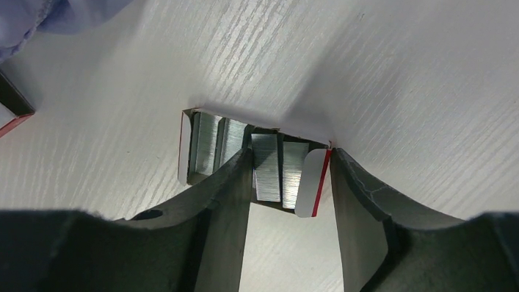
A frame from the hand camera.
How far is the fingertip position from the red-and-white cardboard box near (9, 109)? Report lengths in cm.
That's about 14.7cm.
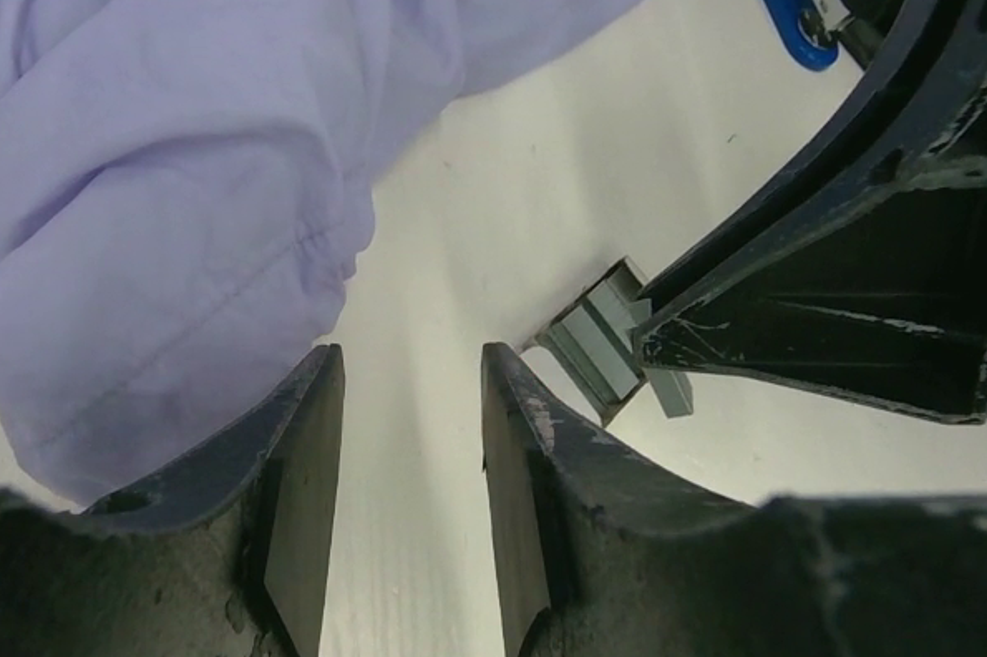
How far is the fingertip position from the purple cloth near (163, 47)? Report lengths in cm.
That's about 9.0cm.
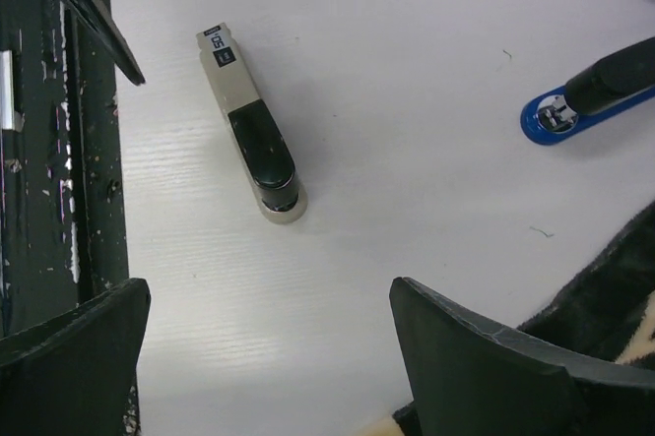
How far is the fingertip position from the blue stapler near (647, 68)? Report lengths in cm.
That's about 26.7cm.
